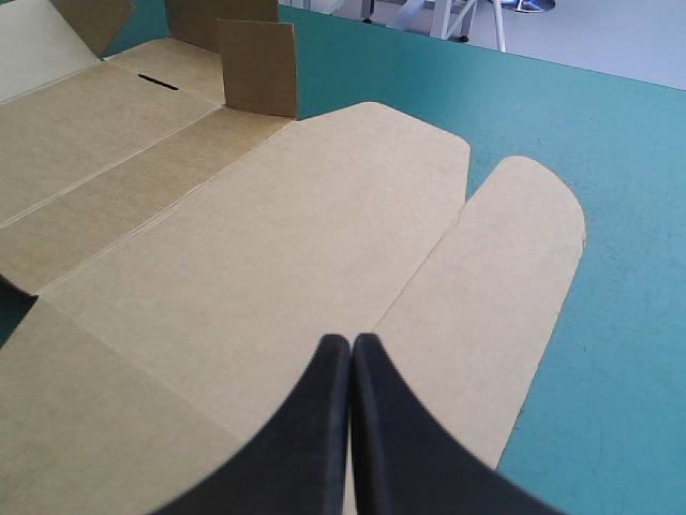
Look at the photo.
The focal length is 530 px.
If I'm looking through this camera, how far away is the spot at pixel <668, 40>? I'd estimate 258.8 centimetres.
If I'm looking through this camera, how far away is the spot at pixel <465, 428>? I'd estimate 29.8 centimetres.
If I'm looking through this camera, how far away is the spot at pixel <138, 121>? I'd estimate 50.5 centimetres.
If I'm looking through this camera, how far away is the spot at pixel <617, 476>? I'd estimate 28.5 centimetres.
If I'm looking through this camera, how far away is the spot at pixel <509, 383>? I'd estimate 32.2 centimetres.
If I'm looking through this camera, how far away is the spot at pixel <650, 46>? I'd estimate 250.2 centimetres.
